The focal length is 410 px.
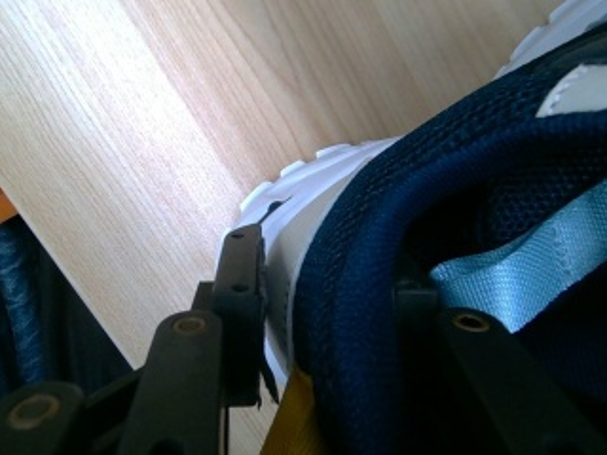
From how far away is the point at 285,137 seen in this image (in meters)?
0.155

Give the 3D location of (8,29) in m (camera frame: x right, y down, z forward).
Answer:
(-0.111, -0.075, 0.146)

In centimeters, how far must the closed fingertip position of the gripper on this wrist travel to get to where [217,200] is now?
6.0

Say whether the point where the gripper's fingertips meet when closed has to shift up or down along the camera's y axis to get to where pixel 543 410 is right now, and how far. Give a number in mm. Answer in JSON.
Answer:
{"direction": "down", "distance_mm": 16}

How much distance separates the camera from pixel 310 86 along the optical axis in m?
0.152

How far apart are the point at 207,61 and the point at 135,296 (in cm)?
9.8

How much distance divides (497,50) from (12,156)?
187 millimetres

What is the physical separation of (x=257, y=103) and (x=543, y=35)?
92mm

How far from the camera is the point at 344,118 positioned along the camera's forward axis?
154mm

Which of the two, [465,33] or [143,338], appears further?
[143,338]

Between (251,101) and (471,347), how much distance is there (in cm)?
11.7

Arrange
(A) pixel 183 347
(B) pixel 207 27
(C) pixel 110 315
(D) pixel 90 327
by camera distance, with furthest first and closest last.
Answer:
(D) pixel 90 327
(C) pixel 110 315
(B) pixel 207 27
(A) pixel 183 347

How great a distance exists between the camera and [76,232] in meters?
0.160

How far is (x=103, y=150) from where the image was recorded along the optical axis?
0.155 meters

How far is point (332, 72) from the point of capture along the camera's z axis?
0.151m

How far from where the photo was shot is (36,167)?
15.5cm

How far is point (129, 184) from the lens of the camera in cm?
15.7

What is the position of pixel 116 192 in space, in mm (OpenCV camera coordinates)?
(-74, -14, 158)

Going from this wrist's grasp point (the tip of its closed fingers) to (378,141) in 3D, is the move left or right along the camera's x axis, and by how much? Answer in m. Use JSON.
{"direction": "right", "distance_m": 0.027}

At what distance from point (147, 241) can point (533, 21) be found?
0.533 feet

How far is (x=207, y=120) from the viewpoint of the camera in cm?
15.3

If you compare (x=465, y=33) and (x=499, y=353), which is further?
(x=465, y=33)

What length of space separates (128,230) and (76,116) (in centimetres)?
4.8

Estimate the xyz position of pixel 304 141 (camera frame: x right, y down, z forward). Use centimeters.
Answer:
(0.0, -3.2, 15.5)

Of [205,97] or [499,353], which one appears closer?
[499,353]

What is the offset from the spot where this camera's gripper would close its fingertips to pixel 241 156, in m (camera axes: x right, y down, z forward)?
(-0.023, -0.034, 0.043)

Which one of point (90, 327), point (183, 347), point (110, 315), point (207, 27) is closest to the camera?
point (183, 347)
